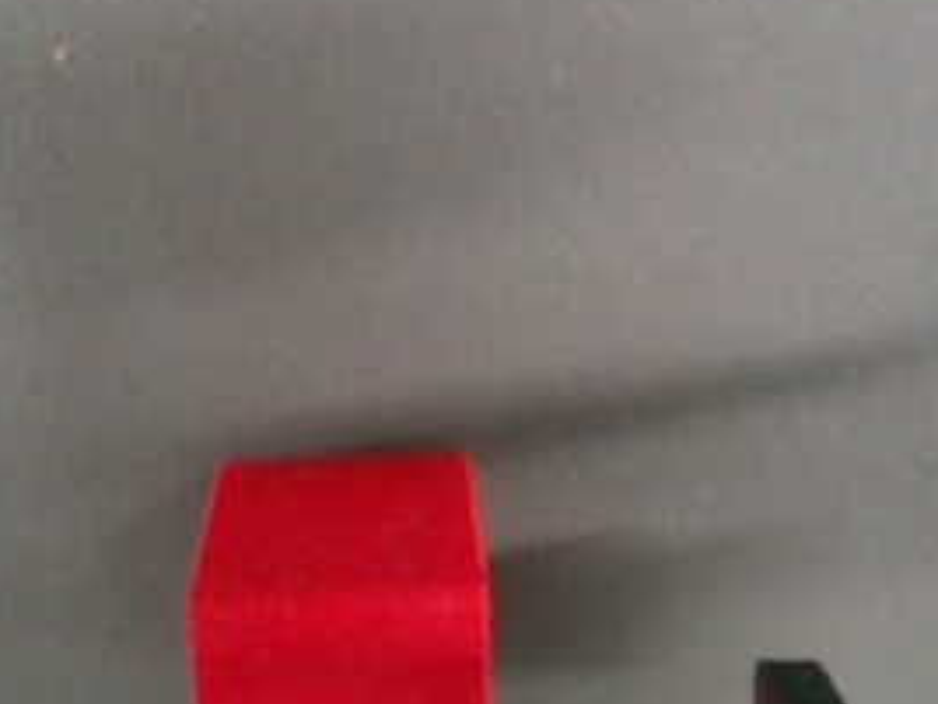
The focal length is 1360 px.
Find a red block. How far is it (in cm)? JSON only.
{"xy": [334, 614], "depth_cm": 15.4}
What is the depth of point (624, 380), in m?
0.183
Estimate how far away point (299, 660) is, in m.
0.155
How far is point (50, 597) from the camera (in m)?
0.190
